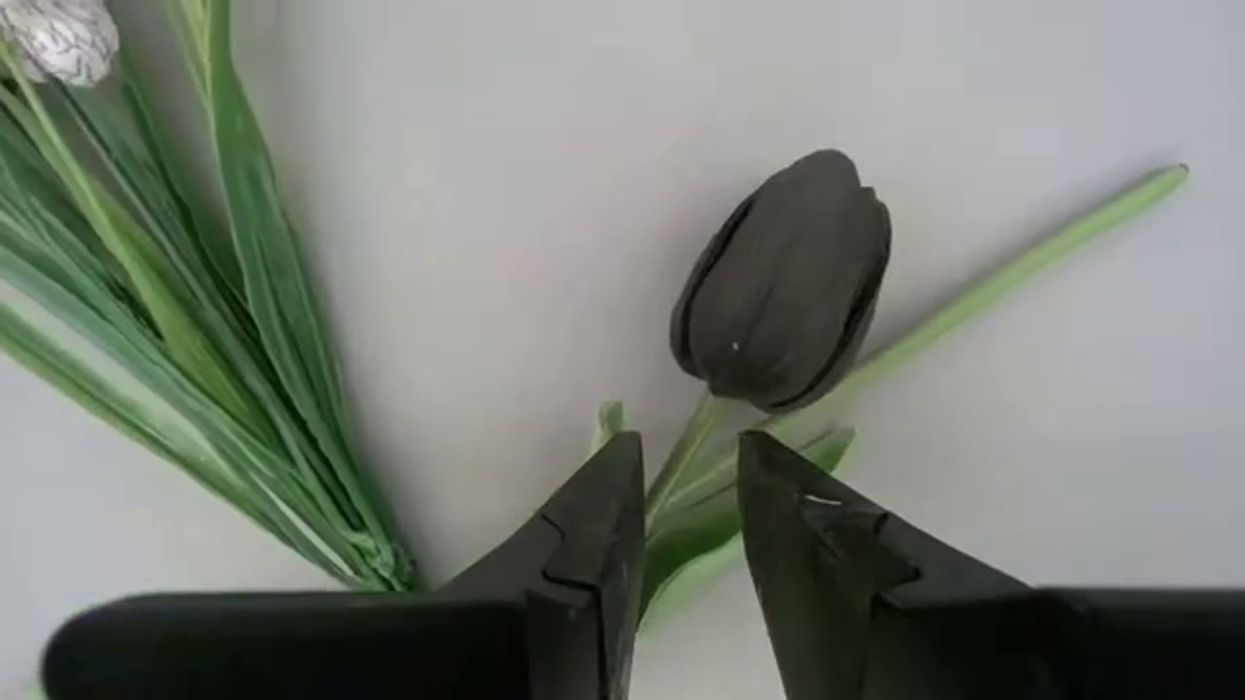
the dark tulip width across (centimetres): 3
the dark tulip length (centimetres): 5
the dark tulip depth (from camera) (centimetres): 10
